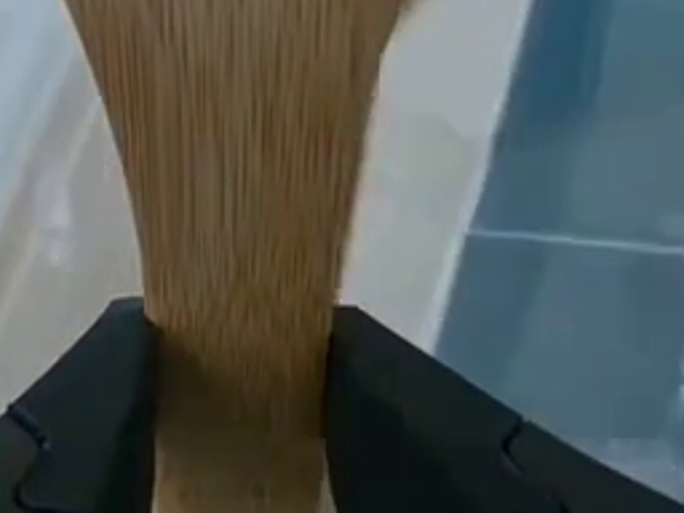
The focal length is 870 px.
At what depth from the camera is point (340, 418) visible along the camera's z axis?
8.8 centimetres

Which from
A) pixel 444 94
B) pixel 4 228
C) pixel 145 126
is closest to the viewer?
pixel 145 126

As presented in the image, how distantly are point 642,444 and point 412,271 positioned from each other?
0.127 metres

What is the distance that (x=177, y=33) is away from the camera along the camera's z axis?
7.9 centimetres

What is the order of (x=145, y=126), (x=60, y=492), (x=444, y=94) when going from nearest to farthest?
1. (x=60, y=492)
2. (x=145, y=126)
3. (x=444, y=94)

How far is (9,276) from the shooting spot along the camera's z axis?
0.260m

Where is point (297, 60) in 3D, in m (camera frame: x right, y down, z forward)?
(-0.004, -0.019, 0.082)

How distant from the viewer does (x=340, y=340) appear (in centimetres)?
9.4

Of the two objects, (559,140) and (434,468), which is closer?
(434,468)

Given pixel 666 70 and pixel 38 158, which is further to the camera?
pixel 666 70

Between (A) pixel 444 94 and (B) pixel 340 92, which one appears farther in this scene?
(A) pixel 444 94

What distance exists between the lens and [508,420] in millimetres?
78

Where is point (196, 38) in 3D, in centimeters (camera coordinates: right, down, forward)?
(-1.4, -2.0, 8.0)

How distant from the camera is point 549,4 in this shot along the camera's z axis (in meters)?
0.349

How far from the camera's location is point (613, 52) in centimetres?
36.6

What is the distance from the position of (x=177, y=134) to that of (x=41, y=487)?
0.037m

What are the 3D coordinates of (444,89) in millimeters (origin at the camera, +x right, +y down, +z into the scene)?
(36, -61, 328)

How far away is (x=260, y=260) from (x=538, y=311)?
10.92 inches

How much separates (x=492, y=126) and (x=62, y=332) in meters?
0.176

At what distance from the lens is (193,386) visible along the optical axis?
0.096 metres

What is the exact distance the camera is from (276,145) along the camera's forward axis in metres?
0.086

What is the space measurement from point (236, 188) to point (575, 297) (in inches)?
11.59

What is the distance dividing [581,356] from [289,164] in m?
0.299
